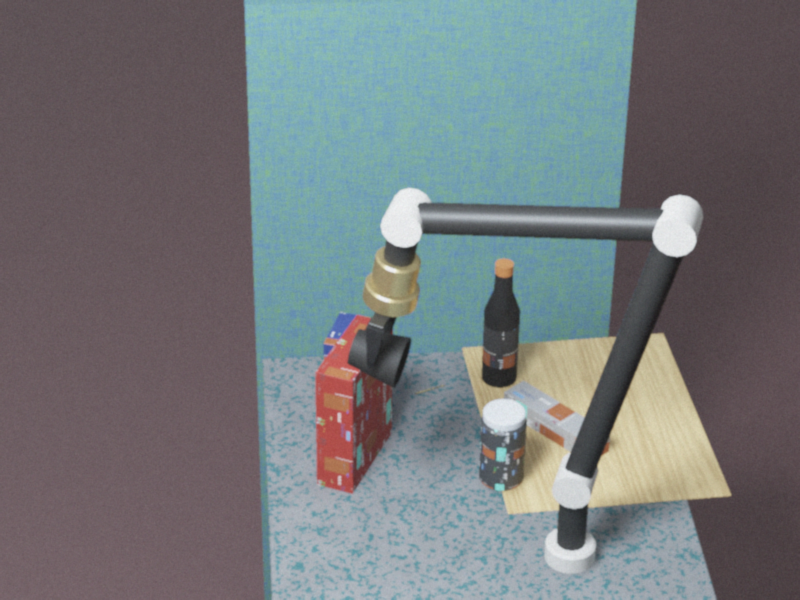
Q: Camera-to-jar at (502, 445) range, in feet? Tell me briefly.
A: Maybe 10.6 feet.
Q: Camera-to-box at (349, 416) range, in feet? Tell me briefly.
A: Maybe 10.5 feet.
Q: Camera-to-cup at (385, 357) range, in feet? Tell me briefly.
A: Maybe 9.9 feet.
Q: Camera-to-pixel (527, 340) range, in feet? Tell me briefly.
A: Maybe 13.1 feet.
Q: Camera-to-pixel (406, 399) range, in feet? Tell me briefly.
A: Maybe 11.4 feet.
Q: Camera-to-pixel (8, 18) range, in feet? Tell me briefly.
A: Maybe 21.4 feet.
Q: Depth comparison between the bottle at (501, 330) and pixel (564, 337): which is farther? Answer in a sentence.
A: Pixel (564, 337) sits farther back.
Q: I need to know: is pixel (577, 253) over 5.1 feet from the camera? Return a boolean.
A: True
